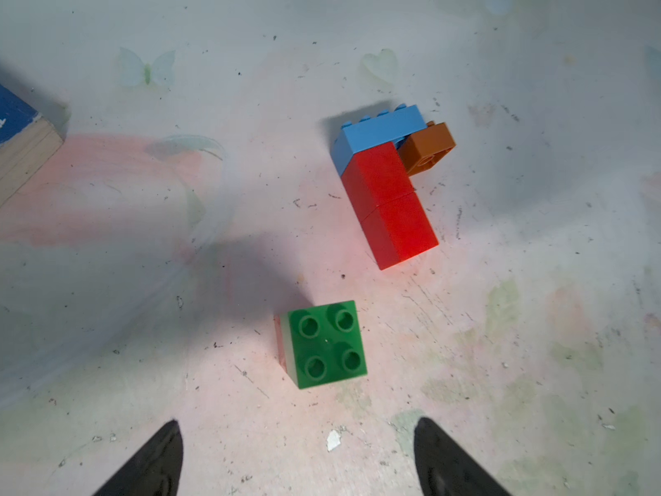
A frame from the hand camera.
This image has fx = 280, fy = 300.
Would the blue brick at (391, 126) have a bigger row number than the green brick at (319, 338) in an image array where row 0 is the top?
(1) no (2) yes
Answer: 1
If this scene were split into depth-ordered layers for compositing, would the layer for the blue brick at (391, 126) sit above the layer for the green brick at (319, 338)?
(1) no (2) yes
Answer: 1
